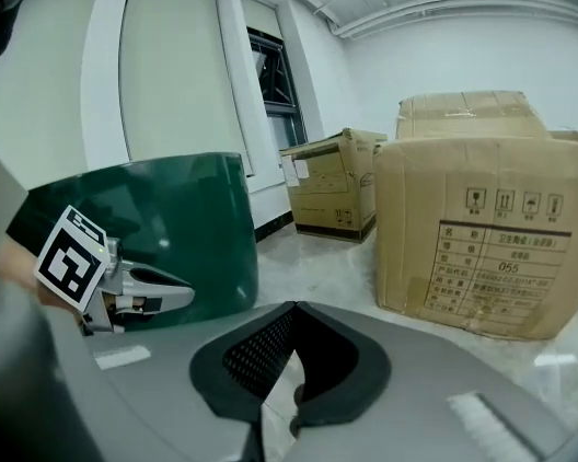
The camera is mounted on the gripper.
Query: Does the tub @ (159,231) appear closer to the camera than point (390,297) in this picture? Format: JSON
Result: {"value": true}
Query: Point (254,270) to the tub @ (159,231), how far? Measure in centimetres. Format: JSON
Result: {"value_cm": 33.3}
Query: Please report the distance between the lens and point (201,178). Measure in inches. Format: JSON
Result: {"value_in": 12.9}
